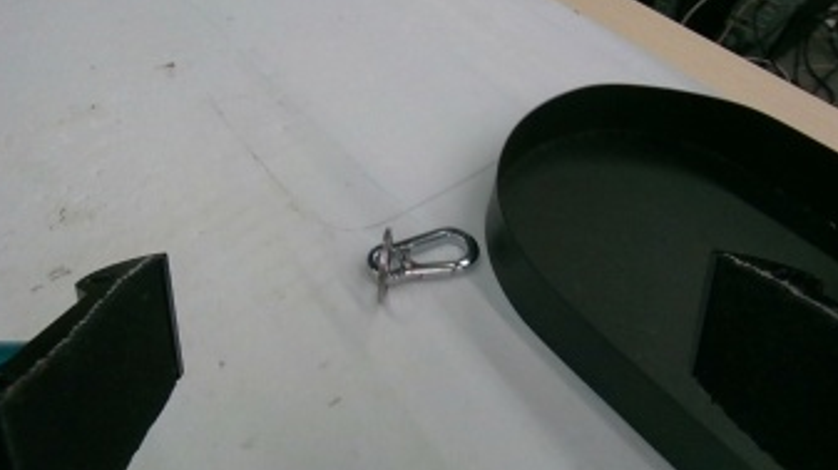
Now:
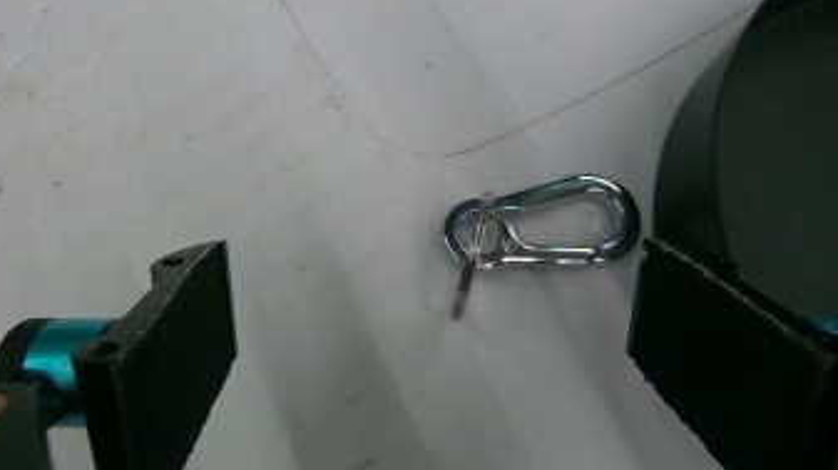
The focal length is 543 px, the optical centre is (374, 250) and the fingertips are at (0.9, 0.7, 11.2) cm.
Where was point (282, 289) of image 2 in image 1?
[271, 308]
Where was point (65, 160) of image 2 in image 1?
[117, 251]
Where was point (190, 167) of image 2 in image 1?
[204, 248]
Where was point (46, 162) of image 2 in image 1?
[103, 253]
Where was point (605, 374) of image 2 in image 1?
[476, 333]
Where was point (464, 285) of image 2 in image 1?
[382, 290]
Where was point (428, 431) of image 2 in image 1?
[373, 377]
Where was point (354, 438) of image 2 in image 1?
[326, 387]
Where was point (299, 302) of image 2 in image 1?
[283, 314]
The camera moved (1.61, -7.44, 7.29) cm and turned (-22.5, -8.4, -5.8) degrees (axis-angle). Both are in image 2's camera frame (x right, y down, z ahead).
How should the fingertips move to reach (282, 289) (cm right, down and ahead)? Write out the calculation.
Match in image 1: (271, 308)
Lens distortion: small
With the camera's turn undone = (271, 308) rotated by (22.5, 8.4, 5.8) degrees = (356, 84)
Parallax in y = 84 - 289 = -205 px
Pixels from centre = 84 - 250 = -166 px
Depth = (focal length * move down - pixels from centre * move ahead) / parallax = (543 * (-7.44) - (-166) * 7.29) / (-205) = (-4039.92 - (-1210.14)) / (-205) = -2829.78 / (-205) = 13.8 cm
Right of the camera = (x - centre x) * depth / focal length = (282 - 374) * 13.8 / 543 = -2.3 cm
Down from the camera = (y - centre y) * depth / focal length = (289 - 250) * 13.8 / 543 = 1.0 cm
From the fingertips = (right, down, depth) - fingertips = (-2.3, 1.0, 13.8) - (0.9, 0.7, 11.2) = (-3.2, 0.3, 2.6) cm
Between the fingers? no
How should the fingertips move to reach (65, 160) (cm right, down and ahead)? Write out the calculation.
Match in image 1: (117, 251)
Lens distortion: small
With the camera's turn undone = (117, 251) rotated by (22.5, 8.4, 5.8) degrees = (204, 9)
Parallax in y = 9 - 160 = -151 px
Pixels from centre = 9 - 250 = -241 px
Depth = (focal length * move down - pixels from centre * move ahead) / parallax = (543 * (-7.44) - (-241) * 7.29) / (-151) = (-4039.92 - (-1756.89)) / (-151) = -2283.03 / (-151) = 15.1 cm
Right of the camera = (x - centre x) * depth / focal length = (65 - 374) * 15.1 / 543 = -8.6 cm
Down from the camera = (y - centre y) * depth / focal length = (160 - 250) * 15.1 / 543 = -2.5 cm
From the fingertips = (right, down, depth) - fingertips = (-8.6, -2.5, 15.1) - (0.9, 0.7, 11.2) = (-9.5, -3.2, 3.9) cm
Between the fingers? no
